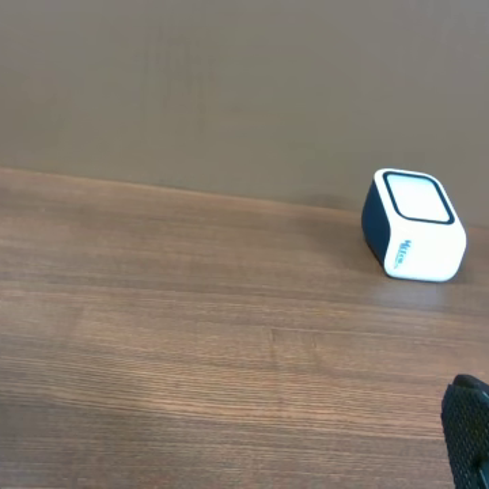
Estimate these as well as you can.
(1) Range to the scanner? In cm, please. Leave out the unit.
Solution: 47.4
(2) Not the length, the width: how wide is the scanner? In cm, please. Leave out the unit.
Solution: 11.7
